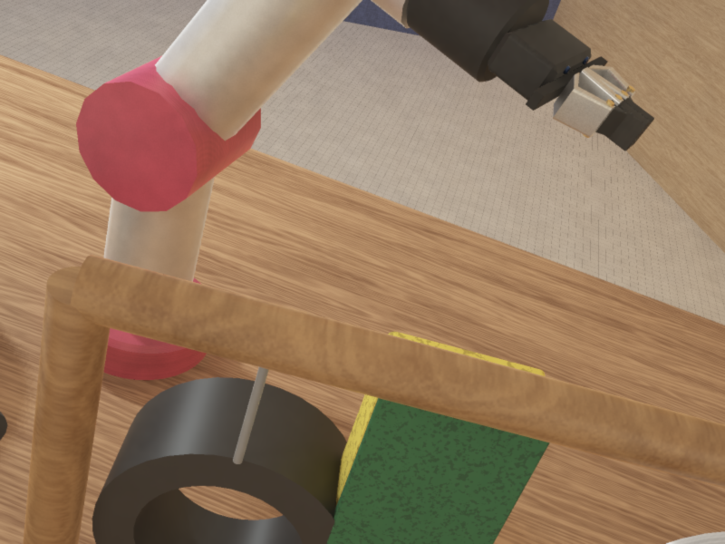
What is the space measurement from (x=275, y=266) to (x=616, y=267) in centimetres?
202.4

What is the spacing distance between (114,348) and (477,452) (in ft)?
1.22

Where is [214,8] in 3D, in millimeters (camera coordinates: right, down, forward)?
(-89, -158, 512)

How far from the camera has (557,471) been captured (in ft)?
2.29

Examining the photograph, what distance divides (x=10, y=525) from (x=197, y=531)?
0.553 ft

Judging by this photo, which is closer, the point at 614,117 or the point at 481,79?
the point at 614,117

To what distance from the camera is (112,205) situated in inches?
24.06

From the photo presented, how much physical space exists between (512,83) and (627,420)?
0.23m

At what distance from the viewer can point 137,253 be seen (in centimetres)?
60.9

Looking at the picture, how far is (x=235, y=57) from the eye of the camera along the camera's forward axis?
513mm

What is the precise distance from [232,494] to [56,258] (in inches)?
11.20

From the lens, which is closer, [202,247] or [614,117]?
[614,117]

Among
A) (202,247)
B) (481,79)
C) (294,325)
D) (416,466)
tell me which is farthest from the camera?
(202,247)

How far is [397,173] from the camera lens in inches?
108.24

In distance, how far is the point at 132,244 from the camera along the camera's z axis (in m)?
0.61

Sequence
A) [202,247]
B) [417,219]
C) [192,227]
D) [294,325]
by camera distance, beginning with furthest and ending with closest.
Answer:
[417,219] → [202,247] → [192,227] → [294,325]

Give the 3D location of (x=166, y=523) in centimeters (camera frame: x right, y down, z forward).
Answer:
(-9.4, 12.1, 41.0)

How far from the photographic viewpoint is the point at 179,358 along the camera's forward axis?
0.65 metres

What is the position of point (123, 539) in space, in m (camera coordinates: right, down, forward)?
(-0.106, 0.119, 0.379)

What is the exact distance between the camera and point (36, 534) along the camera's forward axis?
0.36m

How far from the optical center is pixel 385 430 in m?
0.33

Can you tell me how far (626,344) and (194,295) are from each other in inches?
26.65

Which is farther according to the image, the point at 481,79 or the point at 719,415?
the point at 719,415
